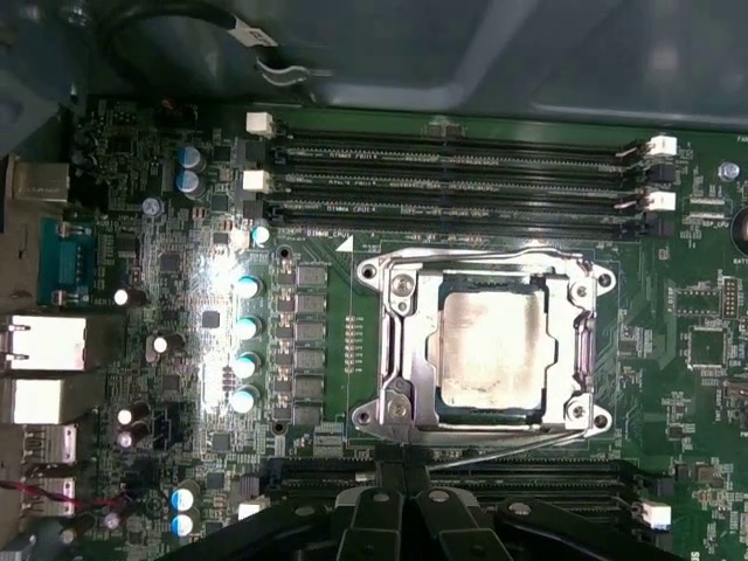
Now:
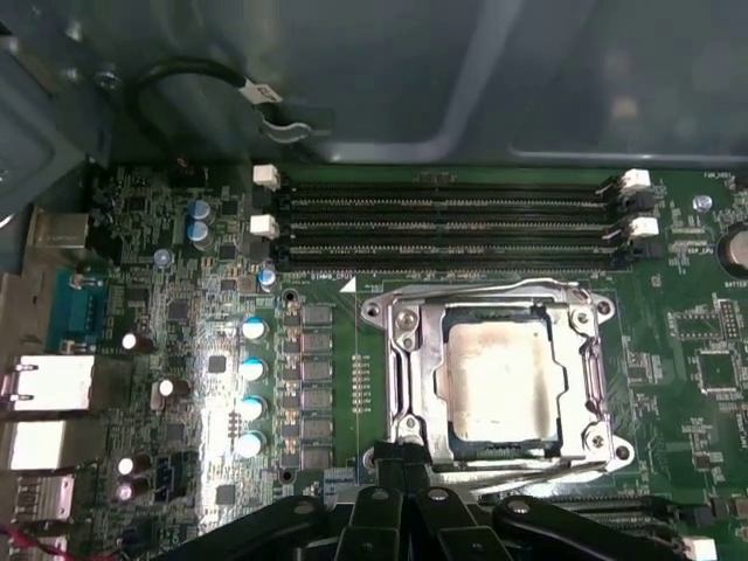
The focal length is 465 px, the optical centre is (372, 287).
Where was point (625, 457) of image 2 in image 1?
[603, 425]
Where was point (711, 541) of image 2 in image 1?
[667, 508]
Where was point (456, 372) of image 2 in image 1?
[448, 340]
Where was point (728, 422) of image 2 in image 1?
[707, 397]
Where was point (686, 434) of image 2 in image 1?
[665, 406]
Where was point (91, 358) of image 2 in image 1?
[83, 320]
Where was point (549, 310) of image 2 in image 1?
[549, 281]
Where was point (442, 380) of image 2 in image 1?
[433, 347]
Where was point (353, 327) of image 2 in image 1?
[348, 288]
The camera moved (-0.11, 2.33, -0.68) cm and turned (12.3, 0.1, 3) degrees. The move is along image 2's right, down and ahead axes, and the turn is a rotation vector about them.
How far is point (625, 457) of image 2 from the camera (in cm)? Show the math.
Match in image 1: (603, 425)
Lens distortion: small
Without the rotation = (603, 425) rotated by (-12.3, -0.1, -3) degrees = (633, 529)
Disparity in y = 529 - 457 = 72 px
Pixels from centre = 529 - 287 = 242 px
Depth = (focal length × move down - pixels from centre × move ahead) / disparity = (465 × 2.33 - 242 × (-0.68)) / 72 = (1083.45 - (-164.56)) / 72 = 1248.01 / 72 = 17.3 cm
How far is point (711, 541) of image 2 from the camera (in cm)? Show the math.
Match in image 1: (667, 508)
Lens distortion: small
Without the rotation = (667, 508) rotated by (-12.3, -0.1, -3) degrees = (722, 627)
Disparity in y = 627 - 541 = 86 px
Pixels from centre = 627 - 287 = 340 px
Depth = (focal length × move down - pixels from centre × move ahead) / disparity = (465 × 2.33 - 340 × (-0.68)) / 86 = (1083.45 - (-231.2)) / 86 = 1314.65 / 86 = 15.3 cm
